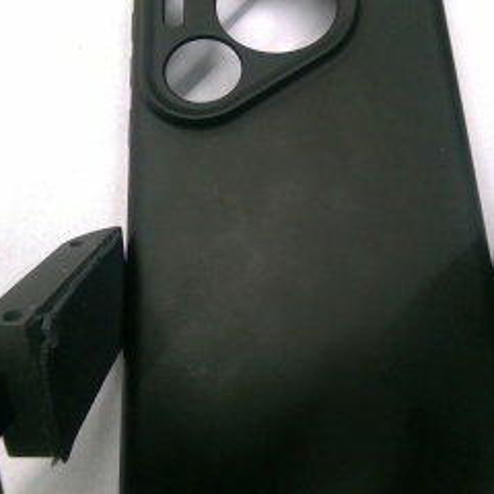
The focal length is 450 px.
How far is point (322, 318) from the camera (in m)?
0.08
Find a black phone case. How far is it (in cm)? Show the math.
Pixel: (318, 371)
Opposite edges: (130, 247), (486, 247)
Size in the image = 486 - 130 = 356 px
True size ≈ 6.9 cm
Distance = focal length × true size / size in the image = 450 × 6.9 / 356 = 8.7 cm
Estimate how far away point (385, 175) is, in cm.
8.8
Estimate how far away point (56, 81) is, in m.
0.12
